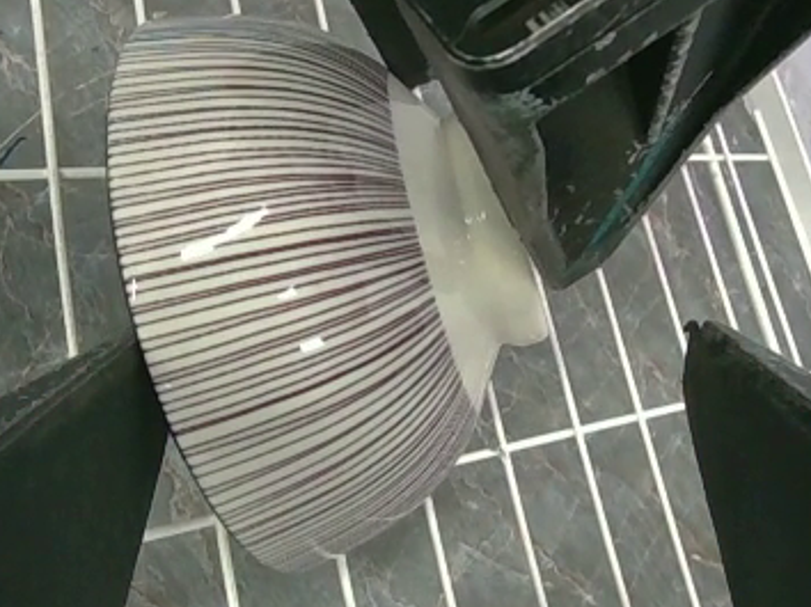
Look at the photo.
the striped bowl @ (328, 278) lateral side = left
